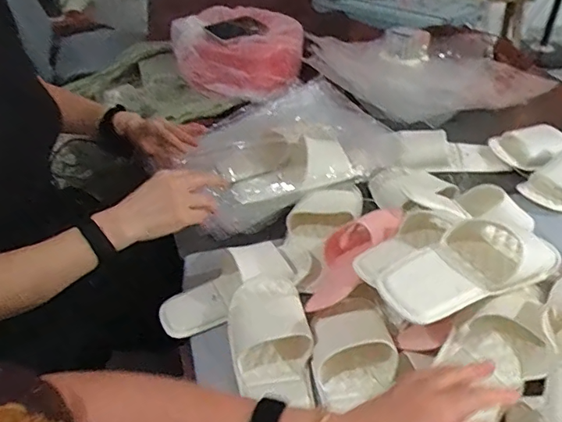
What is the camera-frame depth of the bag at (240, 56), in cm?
122.9
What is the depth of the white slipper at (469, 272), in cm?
55.9
